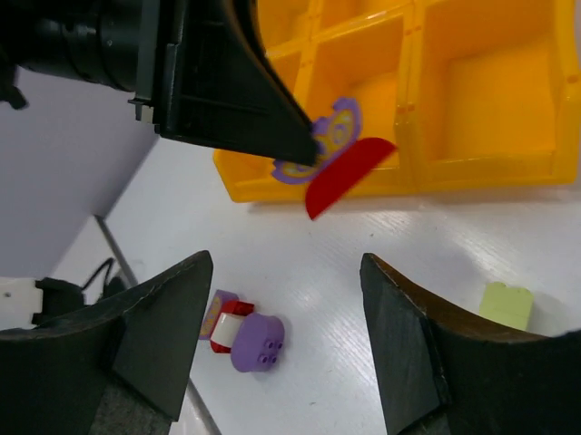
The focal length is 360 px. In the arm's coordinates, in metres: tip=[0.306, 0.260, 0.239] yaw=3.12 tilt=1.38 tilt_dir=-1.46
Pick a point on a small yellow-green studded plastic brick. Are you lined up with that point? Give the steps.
Small yellow-green studded plastic brick: at (507, 305)
Going straight down, the gripper lands at: (435, 330)
Gap right in the picture ≈ 0.062 m
Gap up in the picture ≈ 0.007 m
Picture right, in the arm's axes = (cos(yaw), sin(yaw)) = (cos(3.12), sin(3.12)) = (-1.000, 0.022)
Picture up, in the arm's axes = (-sin(yaw), cos(yaw)) = (-0.022, -1.000)
Move = gap right × picture right + gap up × picture up = 0.062 × (-1.000, 0.022) + 0.007 × (-0.022, -1.000) = (-0.062, -0.006) m
New position = tip + move = (0.306, 0.260) + (-0.062, -0.006) = (0.244, 0.254) m
Length of the move = √((-0.062)² + (-0.006)²) = 0.062 m
Lined up (within 0.02 m)? 0.062 ≥ 0.02, so no
